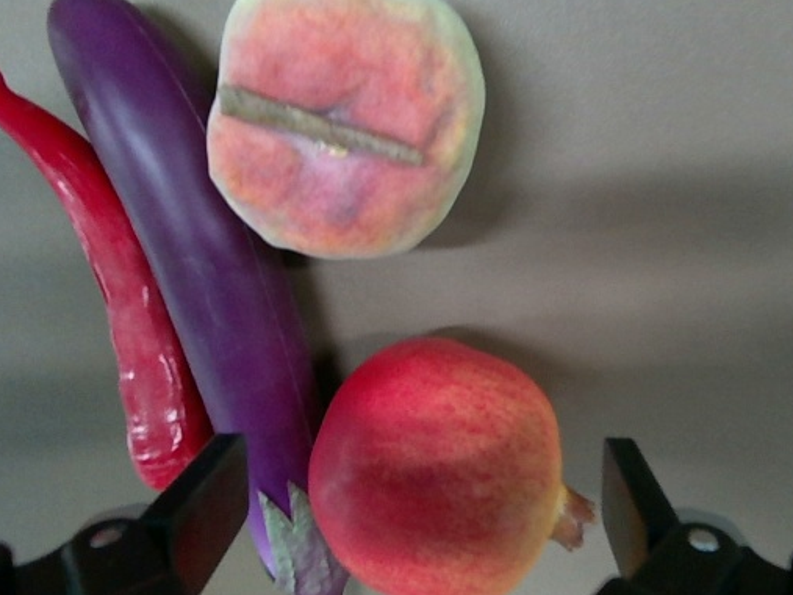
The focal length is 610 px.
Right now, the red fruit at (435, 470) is 0.9cm from the gripper tips.
